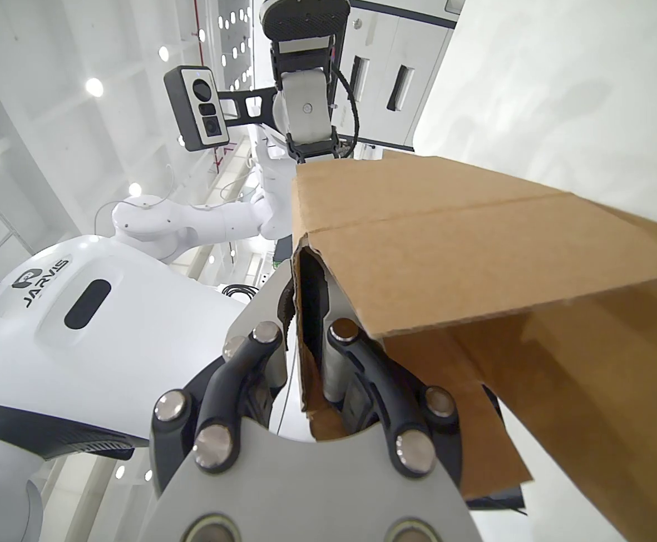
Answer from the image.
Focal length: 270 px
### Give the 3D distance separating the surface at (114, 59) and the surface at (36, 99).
1.40 m

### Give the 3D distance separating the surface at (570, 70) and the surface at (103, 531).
5.35 m

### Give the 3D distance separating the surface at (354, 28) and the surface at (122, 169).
4.76 m

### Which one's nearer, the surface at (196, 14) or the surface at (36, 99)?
That would be the surface at (36, 99).

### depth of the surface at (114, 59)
Around 3.42 m.

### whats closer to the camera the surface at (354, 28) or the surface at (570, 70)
The surface at (570, 70) is the nearer one.

